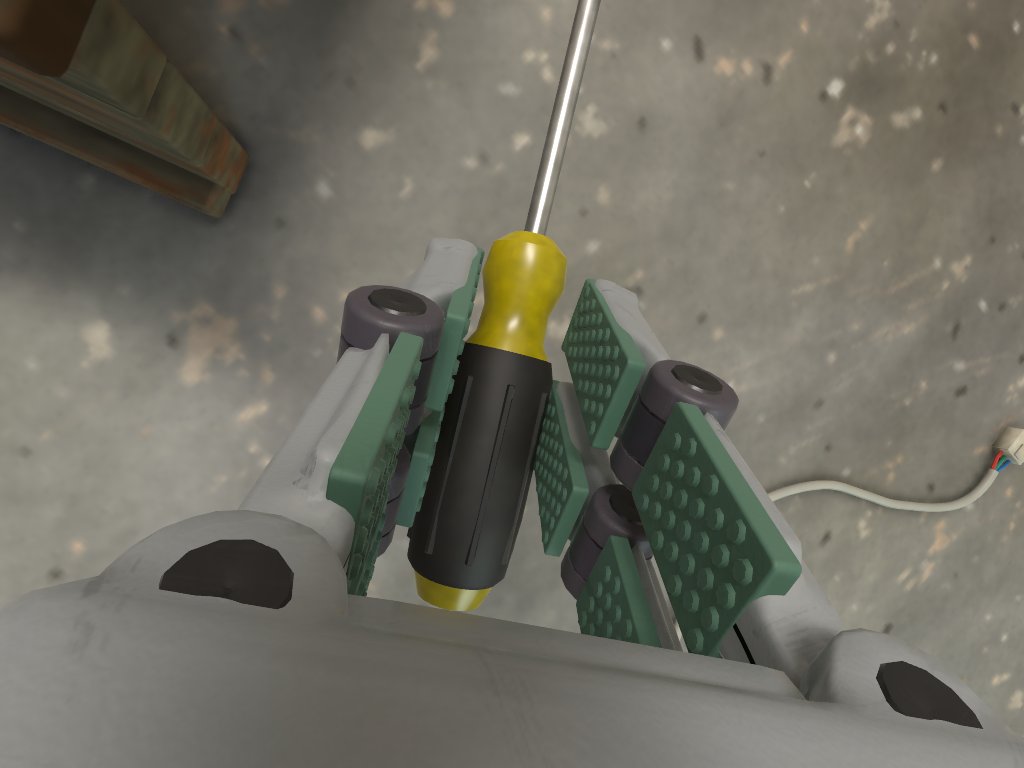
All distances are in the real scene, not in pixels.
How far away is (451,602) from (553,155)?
12.0 centimetres

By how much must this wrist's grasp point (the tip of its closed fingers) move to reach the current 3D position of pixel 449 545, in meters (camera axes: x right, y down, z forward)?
(-0.015, 0.040, 0.004)

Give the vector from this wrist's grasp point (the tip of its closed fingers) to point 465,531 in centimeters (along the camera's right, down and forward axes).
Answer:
(-1.1, 3.6, 0.4)

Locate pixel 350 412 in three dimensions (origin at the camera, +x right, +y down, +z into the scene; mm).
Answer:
(-18, 3, 59)

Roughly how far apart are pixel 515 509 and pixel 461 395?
33mm

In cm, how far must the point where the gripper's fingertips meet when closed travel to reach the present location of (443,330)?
3.9

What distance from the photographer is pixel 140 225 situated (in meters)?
0.263

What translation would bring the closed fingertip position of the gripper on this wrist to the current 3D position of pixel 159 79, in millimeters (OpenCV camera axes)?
(-112, -97, 43)

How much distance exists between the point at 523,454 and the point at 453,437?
0.060 feet

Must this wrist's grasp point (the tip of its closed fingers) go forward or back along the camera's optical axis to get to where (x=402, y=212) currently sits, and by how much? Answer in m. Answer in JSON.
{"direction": "forward", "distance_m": 0.160}

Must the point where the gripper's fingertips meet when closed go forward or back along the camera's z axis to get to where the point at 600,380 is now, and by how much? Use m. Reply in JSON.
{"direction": "back", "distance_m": 0.021}

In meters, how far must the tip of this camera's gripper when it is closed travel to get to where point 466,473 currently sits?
0.025

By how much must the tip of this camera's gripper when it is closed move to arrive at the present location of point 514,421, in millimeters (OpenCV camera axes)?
(1, 9, 5)

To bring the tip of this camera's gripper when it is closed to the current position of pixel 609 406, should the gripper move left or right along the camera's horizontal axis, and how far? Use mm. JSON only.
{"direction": "right", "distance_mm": 19}

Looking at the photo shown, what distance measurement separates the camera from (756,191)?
1.091 ft

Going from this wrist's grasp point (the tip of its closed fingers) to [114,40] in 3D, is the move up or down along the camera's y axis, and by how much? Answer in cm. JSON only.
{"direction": "up", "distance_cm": 9.1}

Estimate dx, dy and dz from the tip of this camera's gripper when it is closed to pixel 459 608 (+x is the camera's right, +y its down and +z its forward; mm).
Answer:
(-13, 58, 10)

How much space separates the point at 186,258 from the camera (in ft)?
0.883

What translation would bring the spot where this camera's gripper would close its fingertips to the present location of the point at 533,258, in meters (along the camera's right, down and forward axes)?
(0.006, -0.031, 0.007)

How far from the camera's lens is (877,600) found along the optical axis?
1.271 ft
